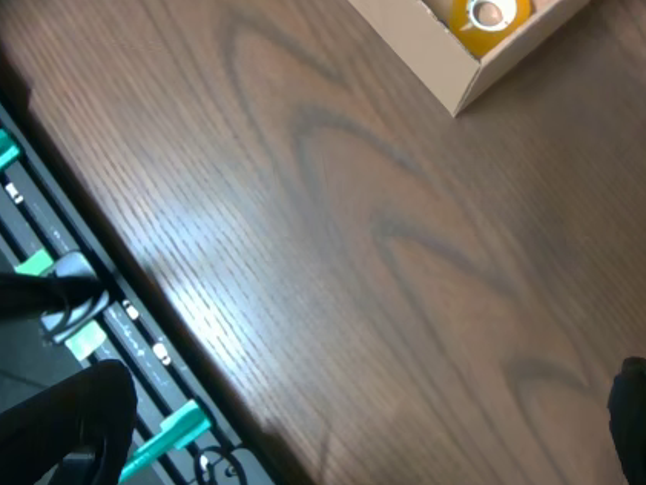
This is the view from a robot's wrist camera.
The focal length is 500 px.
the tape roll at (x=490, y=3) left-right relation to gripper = right
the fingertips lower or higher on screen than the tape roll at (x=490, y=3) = lower
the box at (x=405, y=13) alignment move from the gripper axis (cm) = 2.2 right, then 5.8 up
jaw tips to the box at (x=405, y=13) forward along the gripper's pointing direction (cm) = 24.3
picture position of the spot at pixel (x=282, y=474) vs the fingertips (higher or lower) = lower
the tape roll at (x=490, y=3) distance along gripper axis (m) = 0.317
